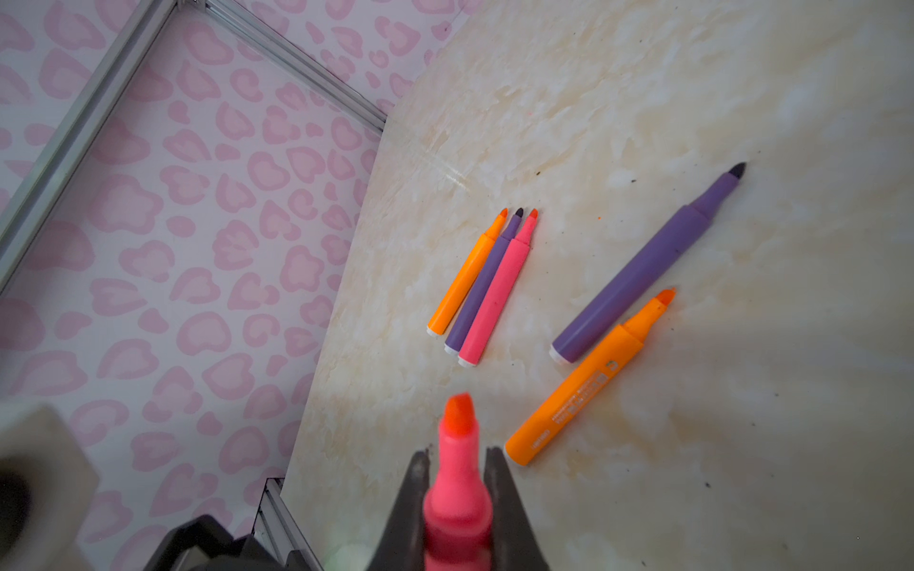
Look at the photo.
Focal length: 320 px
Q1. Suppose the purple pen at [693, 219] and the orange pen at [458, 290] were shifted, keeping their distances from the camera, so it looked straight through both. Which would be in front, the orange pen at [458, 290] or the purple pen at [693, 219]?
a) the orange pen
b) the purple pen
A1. b) the purple pen

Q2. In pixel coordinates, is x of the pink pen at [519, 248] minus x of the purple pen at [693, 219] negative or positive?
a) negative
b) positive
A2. a) negative

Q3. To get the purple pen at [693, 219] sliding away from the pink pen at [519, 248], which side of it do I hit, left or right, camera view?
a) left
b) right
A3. a) left

